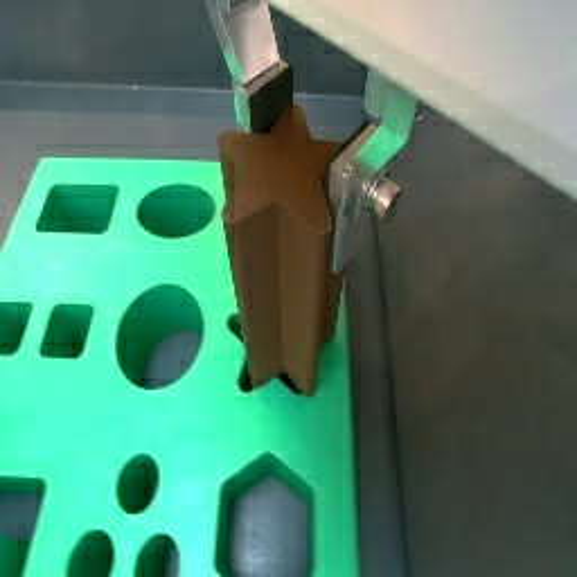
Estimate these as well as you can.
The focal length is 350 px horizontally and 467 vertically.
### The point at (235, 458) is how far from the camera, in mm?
183 millimetres.

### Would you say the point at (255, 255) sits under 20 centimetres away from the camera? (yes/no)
Yes.

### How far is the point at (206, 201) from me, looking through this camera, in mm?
264 millimetres.

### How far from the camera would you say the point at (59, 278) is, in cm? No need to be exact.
23 centimetres.

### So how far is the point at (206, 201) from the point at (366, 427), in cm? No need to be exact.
17 centimetres.

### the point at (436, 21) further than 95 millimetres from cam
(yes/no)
No.

